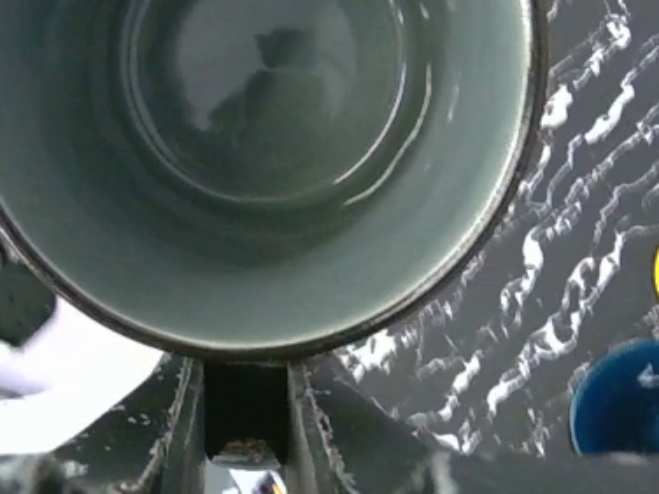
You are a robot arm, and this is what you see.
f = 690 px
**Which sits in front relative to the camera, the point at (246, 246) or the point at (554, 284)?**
the point at (246, 246)

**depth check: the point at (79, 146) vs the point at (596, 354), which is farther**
the point at (596, 354)

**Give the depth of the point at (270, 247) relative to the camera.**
13 cm

